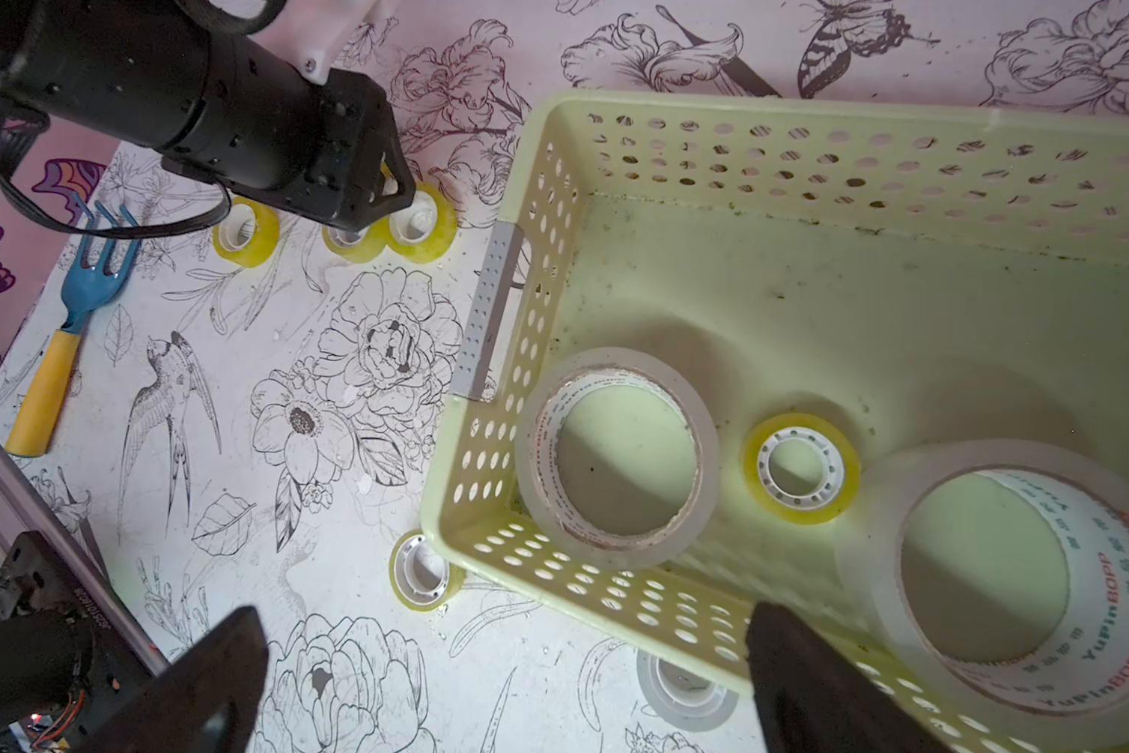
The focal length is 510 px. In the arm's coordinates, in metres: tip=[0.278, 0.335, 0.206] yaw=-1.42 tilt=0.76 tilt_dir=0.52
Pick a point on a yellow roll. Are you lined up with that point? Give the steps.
Yellow roll: pixel (814, 506)
Going straight down, the gripper lands at: (612, 547)
Gap right in the picture ≈ 0.089 m
Gap up in the picture ≈ 0.018 m
Picture right, in the arm's axes = (cos(yaw), sin(yaw)) = (cos(-1.42), sin(-1.42)) = (0.150, -0.989)
Picture up, in the arm's axes = (-sin(yaw), cos(yaw)) = (0.989, 0.150)
Move = gap right × picture right + gap up × picture up = 0.089 × (0.150, -0.989) + 0.018 × (0.989, 0.150) = (0.031, -0.085) m
New position = tip + move = (0.278, 0.335) + (0.031, -0.085) = (0.309, 0.250) m
Length of the move = √(0.031² + (-0.085)²) = 0.090 m
Lined up (within 0.02 m)? 0.090 ≥ 0.02, so no
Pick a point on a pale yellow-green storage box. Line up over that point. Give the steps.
Pale yellow-green storage box: pixel (933, 276)
Going straight down, the gripper lands at: (612, 547)
Gap right in the picture ≈ 0.156 m
Gap up in the picture ≈ 0.121 m
Picture right, in the arm's axes = (cos(yaw), sin(yaw)) = (cos(-1.42), sin(-1.42)) = (0.150, -0.989)
Picture up, in the arm's axes = (-sin(yaw), cos(yaw)) = (0.989, 0.150)
Move = gap right × picture right + gap up × picture up = 0.156 × (0.150, -0.989) + 0.121 × (0.989, 0.150) = (0.143, -0.136) m
New position = tip + move = (0.278, 0.335) + (0.143, -0.136) = (0.421, 0.199) m
Length of the move = √(0.143² + (-0.136)²) = 0.197 m
Lined up to begin with (within 0.02 m)? 0.197 ≥ 0.02, so no
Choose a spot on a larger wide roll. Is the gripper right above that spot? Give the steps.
Larger wide roll: pixel (1103, 682)
Going straight down, the gripper lands at: (612, 547)
Gap right in the picture ≈ 0.172 m
Gap up in the picture ≈ -0.036 m
Picture right, in the arm's axes = (cos(yaw), sin(yaw)) = (cos(-1.42), sin(-1.42)) = (0.150, -0.989)
Picture up, in the arm's axes = (-sin(yaw), cos(yaw)) = (0.989, 0.150)
Move = gap right × picture right + gap up × picture up = 0.172 × (0.150, -0.989) + (-0.036) × (0.989, 0.150) = (-0.010, -0.176) m
New position = tip + move = (0.278, 0.335) + (-0.010, -0.176) = (0.268, 0.159) m
Length of the move = √((-0.010)² + (-0.176)²) = 0.176 m
Lined up (within 0.02 m)? 0.176 ≥ 0.02, so no
